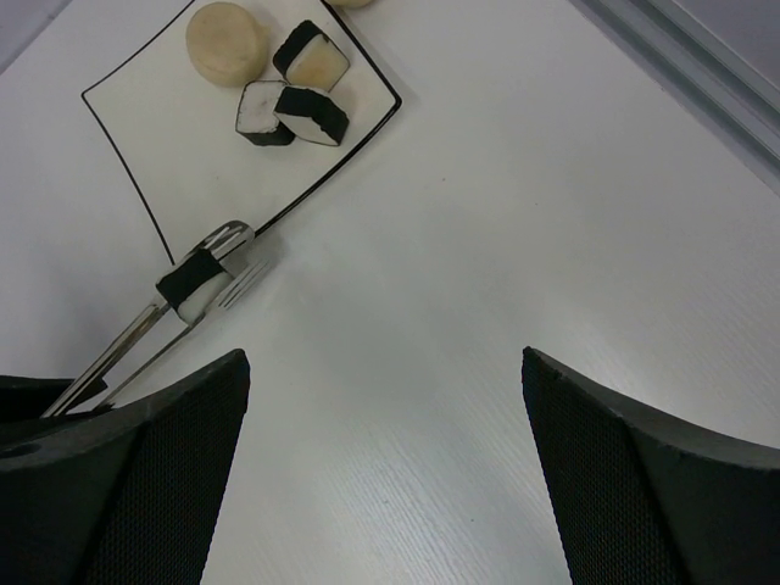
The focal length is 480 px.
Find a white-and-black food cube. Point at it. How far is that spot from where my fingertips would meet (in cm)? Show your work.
Where the fingertips would meet: at (381, 360), depth ≈ 14.9 cm
White-and-black food cube: at (307, 110), depth ≈ 31.4 cm
Ahead = object depth - fingertip depth = 31.4 - 14.9 = 16.5 cm
Right of the fingertips ≈ -5.1 cm
Down from the fingertips ≈ -14.2 cm
Straight-line distance = sqrt(ahead^2 + right^2 + down^2) = sqrt(16.5^2 + (-5.1)^2 + (-14.2)^2) = 22.4 cm
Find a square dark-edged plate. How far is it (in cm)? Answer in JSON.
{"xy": [199, 176], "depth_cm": 39.1}
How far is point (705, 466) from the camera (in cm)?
6.3
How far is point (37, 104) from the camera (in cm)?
46.7
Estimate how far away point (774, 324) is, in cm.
27.0
